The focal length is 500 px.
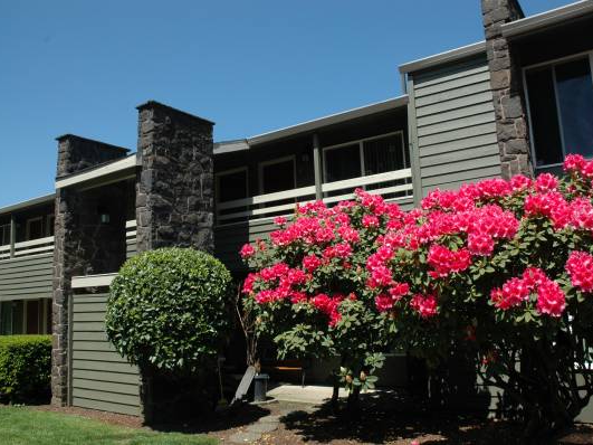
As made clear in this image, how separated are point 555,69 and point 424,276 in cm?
544

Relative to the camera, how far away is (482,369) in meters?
7.64

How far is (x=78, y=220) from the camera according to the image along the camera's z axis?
38.3 ft

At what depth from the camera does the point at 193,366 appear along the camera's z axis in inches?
312

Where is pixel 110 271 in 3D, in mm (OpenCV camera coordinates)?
(-4531, 1181, 12320)

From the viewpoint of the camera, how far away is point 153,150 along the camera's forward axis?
9.37 metres

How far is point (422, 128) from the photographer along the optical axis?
8.59m

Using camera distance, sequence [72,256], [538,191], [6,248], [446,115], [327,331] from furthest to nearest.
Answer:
[6,248] > [72,256] > [446,115] > [327,331] > [538,191]

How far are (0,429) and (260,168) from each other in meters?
7.89

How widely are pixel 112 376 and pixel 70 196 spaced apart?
4365 millimetres

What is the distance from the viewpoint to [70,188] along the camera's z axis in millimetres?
11523

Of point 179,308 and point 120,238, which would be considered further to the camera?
point 120,238

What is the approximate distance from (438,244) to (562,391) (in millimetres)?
2590

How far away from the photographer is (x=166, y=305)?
7868 millimetres

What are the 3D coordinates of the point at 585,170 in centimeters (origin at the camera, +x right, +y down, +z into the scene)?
(296, -53, 504)

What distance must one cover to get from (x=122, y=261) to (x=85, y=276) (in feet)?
7.38

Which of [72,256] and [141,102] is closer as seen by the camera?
[141,102]

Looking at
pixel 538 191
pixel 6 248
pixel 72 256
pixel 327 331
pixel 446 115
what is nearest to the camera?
pixel 538 191

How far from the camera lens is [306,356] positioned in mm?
6913

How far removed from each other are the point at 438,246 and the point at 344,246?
267cm

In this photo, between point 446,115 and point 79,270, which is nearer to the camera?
point 446,115

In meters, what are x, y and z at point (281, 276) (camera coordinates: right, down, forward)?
(-0.21, 0.78, 7.21)

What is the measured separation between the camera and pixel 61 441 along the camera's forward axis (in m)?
7.27
